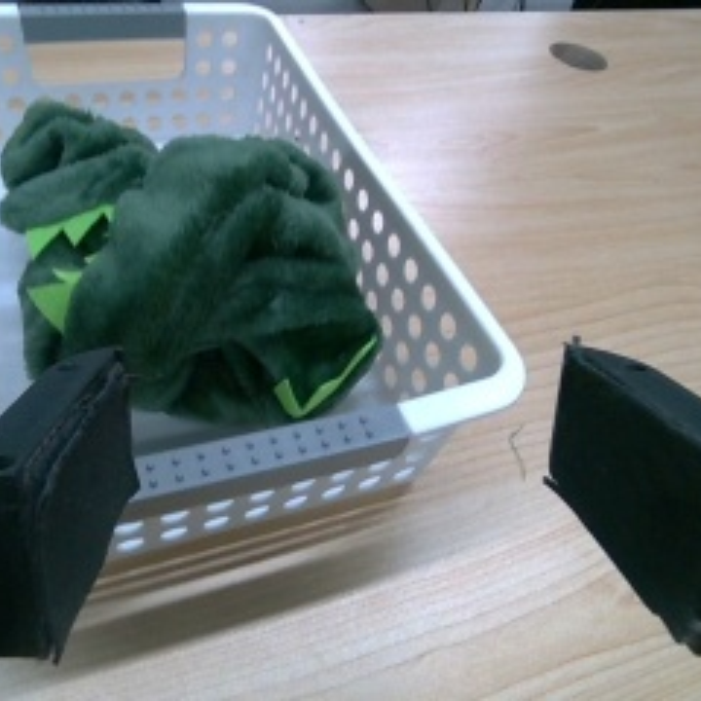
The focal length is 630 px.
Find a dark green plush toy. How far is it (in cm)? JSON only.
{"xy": [194, 270], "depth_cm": 18.5}
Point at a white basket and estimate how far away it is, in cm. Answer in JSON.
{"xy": [223, 477], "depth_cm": 15.4}
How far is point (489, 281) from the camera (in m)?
0.33
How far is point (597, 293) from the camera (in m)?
0.33
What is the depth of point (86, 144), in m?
0.25
